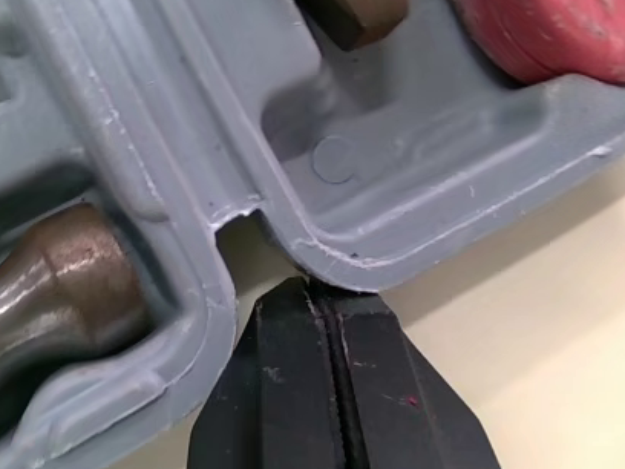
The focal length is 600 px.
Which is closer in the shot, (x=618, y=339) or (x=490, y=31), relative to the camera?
(x=490, y=31)

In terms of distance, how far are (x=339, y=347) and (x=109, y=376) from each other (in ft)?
0.097

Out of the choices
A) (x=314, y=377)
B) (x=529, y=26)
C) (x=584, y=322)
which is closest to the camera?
(x=314, y=377)

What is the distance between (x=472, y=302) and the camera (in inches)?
4.68

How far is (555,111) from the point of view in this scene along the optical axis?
9.8 cm

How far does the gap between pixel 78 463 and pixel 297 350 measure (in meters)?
0.031

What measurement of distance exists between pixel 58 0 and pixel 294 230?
42 millimetres

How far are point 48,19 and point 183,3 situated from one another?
19 millimetres

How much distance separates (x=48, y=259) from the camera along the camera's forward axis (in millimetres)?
74

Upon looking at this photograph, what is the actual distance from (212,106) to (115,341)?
0.112 ft

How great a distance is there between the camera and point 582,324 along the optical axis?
12.6 cm

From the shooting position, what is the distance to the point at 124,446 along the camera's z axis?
0.074m

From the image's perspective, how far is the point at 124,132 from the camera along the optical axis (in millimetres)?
74

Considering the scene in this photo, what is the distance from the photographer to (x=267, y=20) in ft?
0.288

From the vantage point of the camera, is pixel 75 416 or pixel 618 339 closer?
pixel 75 416

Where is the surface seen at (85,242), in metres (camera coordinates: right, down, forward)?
(-0.030, 0.001, 0.076)

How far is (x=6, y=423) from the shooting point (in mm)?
73

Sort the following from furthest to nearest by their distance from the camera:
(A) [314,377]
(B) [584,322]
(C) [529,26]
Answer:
(B) [584,322] → (C) [529,26] → (A) [314,377]

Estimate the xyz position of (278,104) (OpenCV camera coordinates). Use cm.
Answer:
(-0.5, -1.9, 9.0)

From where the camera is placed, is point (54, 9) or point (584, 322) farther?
point (584, 322)

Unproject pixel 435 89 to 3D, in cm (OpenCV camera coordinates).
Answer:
(2.2, -2.7, 11.3)

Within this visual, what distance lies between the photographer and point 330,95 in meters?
0.106
